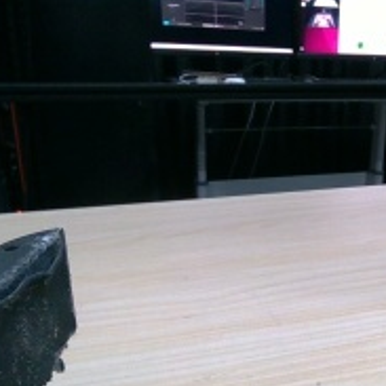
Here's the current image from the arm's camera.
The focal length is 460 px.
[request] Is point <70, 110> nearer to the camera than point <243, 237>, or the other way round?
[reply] That's point <243, 237>.
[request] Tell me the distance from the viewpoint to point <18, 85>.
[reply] Close to 1.03 m.
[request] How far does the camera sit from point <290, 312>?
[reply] That's 0.27 m.
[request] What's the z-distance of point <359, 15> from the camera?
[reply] About 1.25 m from the camera.
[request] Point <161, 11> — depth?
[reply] Approximately 1.24 m.
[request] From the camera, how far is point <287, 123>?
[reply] 1.44 m or so.
